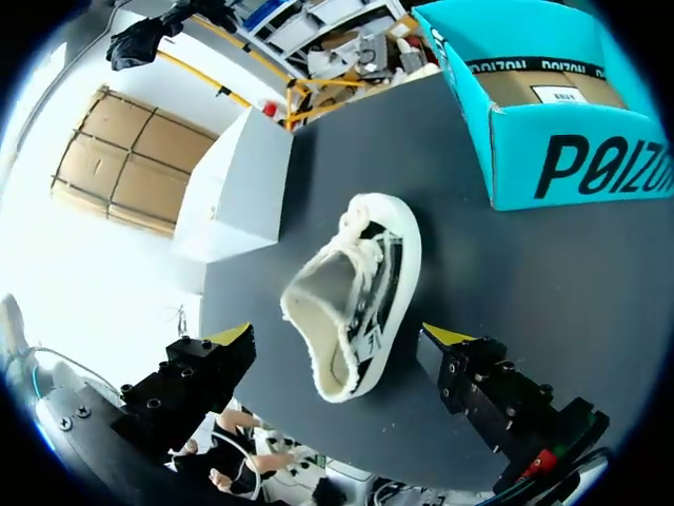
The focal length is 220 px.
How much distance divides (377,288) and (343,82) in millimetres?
2010

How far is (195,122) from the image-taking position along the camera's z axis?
1239 mm

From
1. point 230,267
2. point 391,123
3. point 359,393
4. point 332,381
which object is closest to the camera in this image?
point 359,393

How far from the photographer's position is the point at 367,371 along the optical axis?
21.9 cm

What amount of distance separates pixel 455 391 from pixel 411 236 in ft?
0.624

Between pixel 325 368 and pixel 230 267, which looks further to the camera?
pixel 230 267

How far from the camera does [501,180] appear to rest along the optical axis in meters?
0.155

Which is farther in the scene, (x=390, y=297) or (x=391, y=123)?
(x=391, y=123)

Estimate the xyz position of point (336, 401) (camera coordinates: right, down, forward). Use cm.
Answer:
(-0.3, 17.8, 22.0)

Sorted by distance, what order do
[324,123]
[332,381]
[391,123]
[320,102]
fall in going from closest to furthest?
[332,381] < [391,123] < [324,123] < [320,102]

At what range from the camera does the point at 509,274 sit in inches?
7.37

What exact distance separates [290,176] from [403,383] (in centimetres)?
44.4

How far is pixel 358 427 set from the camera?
0.238 metres

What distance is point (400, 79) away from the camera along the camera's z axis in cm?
111.0

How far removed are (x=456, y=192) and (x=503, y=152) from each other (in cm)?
12.7

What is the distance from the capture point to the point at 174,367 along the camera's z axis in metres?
0.057

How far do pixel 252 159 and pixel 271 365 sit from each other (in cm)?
40.2

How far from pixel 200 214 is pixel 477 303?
765mm

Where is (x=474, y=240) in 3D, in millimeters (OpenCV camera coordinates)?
(155, -11, 220)

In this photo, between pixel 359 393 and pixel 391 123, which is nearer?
pixel 359 393

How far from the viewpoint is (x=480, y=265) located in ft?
0.690

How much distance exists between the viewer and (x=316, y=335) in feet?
0.812

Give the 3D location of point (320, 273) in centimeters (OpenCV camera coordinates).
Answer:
(-1.7, 2.2, 21.1)
